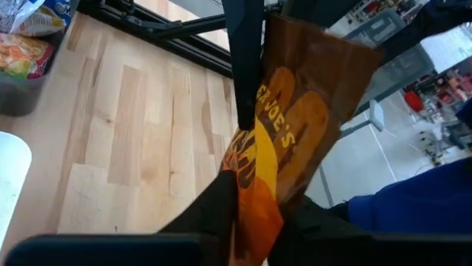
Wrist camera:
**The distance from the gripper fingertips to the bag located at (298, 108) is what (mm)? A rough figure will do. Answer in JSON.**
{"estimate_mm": 49}

